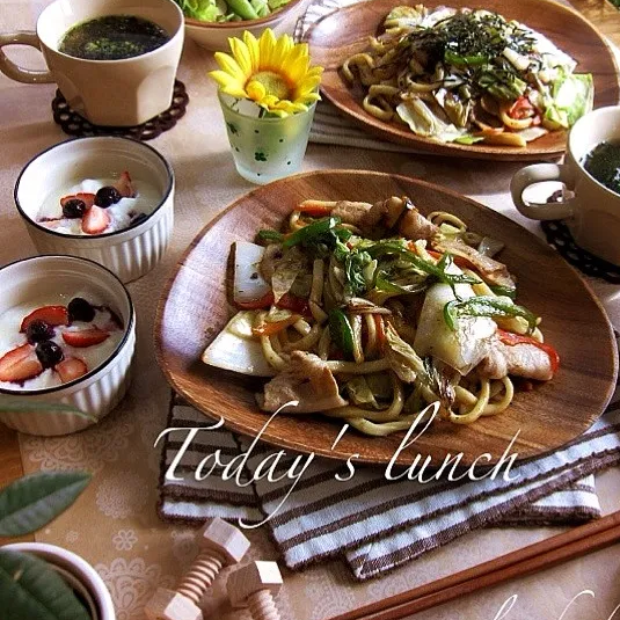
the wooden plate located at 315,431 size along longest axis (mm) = 254
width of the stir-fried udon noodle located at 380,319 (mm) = 184
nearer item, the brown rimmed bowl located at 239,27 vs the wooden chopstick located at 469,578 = wooden chopstick
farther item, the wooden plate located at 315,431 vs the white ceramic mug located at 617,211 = white ceramic mug
